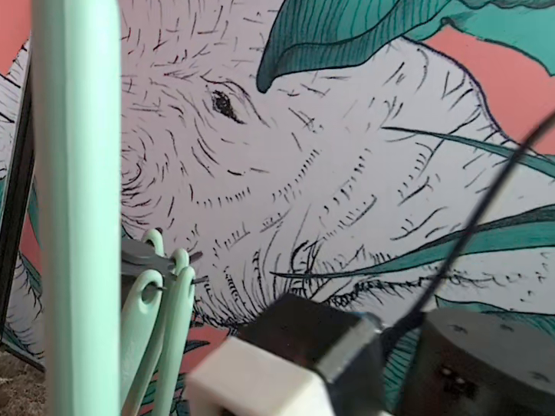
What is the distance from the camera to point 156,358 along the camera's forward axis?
0.316 m

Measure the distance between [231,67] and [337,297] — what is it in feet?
1.122

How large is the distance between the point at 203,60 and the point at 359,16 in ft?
0.682

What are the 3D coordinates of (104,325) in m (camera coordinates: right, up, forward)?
(-0.022, -0.015, 0.065)

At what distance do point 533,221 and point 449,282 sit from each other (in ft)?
0.368

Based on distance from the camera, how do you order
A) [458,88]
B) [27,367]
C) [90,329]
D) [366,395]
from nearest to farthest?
[90,329], [366,395], [458,88], [27,367]

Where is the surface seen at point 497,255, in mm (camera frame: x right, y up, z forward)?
(247, -52, 778)

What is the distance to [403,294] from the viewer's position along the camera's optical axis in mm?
799

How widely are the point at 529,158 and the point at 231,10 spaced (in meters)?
0.398

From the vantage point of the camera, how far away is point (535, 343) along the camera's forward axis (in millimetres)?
241

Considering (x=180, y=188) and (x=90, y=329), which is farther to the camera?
(x=180, y=188)

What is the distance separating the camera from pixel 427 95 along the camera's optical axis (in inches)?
29.53

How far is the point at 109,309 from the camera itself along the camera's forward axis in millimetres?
66

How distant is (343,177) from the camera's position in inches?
30.70

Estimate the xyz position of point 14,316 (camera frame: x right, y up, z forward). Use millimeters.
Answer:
(-486, -198, 894)

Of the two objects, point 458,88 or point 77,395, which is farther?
point 458,88

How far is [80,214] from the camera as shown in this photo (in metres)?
0.061

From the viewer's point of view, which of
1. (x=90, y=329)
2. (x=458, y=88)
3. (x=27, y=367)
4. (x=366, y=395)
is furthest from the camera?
(x=27, y=367)

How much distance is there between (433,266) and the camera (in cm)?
78.7

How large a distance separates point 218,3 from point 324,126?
22.3 cm

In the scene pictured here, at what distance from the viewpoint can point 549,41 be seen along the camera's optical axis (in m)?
0.727

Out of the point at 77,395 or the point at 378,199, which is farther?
the point at 378,199

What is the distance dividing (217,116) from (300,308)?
0.650 meters
